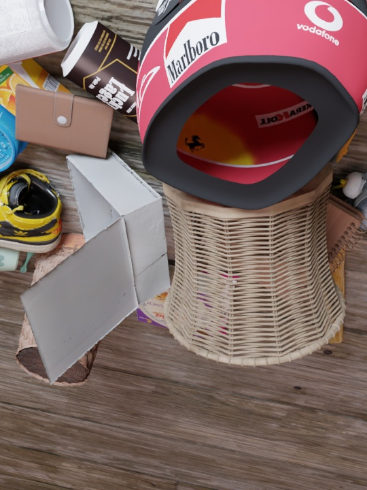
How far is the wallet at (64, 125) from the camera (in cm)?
77.8
